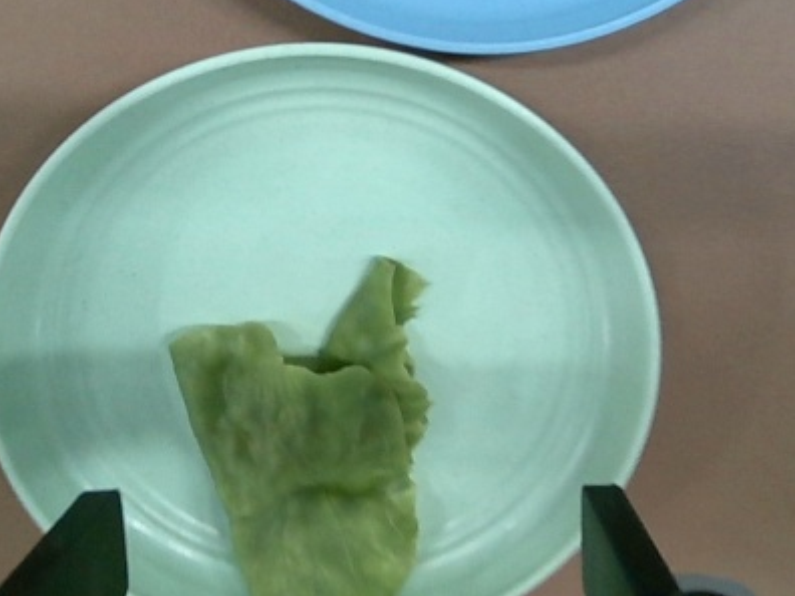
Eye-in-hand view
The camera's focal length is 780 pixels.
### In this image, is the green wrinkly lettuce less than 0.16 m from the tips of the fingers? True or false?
True.

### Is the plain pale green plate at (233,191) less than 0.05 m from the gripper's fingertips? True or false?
False.

